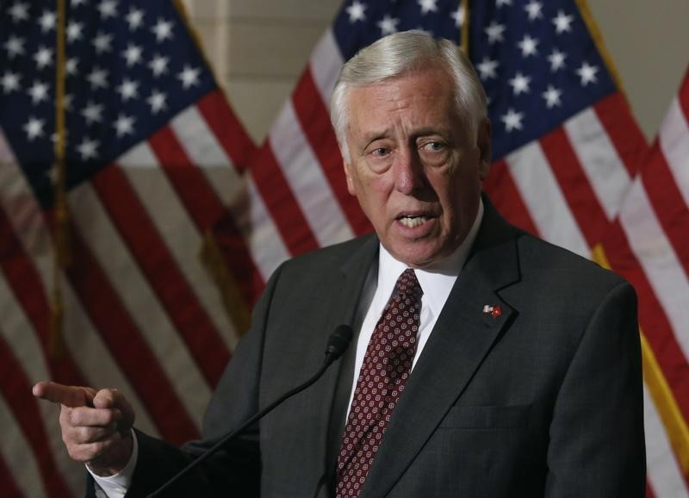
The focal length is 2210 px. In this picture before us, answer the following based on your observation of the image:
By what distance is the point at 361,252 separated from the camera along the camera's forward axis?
423 centimetres

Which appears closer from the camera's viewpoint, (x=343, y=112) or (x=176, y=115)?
(x=343, y=112)

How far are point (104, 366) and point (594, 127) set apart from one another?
2.08 meters

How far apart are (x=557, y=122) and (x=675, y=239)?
3.03 ft

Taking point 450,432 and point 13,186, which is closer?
point 450,432

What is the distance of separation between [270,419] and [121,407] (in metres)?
0.51

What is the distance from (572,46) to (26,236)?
206cm

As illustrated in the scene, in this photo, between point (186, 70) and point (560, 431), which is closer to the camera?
point (560, 431)

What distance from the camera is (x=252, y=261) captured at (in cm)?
777

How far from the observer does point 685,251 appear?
20.8 feet

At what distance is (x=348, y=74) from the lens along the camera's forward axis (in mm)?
3855

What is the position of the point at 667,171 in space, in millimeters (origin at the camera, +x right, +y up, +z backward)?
(940, 227, -6430)

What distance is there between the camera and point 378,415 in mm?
3697

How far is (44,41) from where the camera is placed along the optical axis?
7.91 meters

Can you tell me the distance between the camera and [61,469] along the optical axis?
7961mm

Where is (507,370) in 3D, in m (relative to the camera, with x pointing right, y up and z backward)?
(0.26, -0.20, -3.57)

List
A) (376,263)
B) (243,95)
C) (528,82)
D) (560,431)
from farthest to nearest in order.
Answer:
(243,95)
(528,82)
(376,263)
(560,431)

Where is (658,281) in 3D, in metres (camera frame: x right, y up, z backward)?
(0.91, -0.09, -6.37)

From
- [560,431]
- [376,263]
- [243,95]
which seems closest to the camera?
[560,431]

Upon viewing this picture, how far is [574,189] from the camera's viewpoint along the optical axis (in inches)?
279

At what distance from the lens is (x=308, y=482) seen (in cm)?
372

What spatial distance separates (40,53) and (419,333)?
14.2 feet

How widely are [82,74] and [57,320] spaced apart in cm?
92
